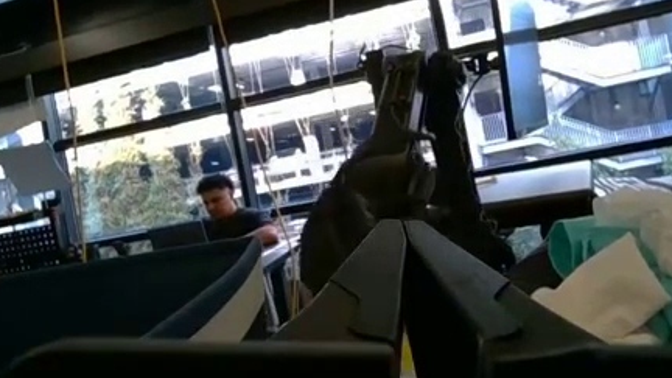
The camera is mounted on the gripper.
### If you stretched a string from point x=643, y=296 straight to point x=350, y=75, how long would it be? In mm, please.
Around 2923 mm.

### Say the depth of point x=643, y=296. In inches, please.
About 17.5 in from the camera.

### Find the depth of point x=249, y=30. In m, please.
Roughly 3.311 m.

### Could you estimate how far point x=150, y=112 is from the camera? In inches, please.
Somewhere near 136.4 in.

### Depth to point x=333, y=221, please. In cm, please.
36.8 cm from the camera.

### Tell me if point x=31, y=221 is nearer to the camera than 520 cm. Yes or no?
Yes.

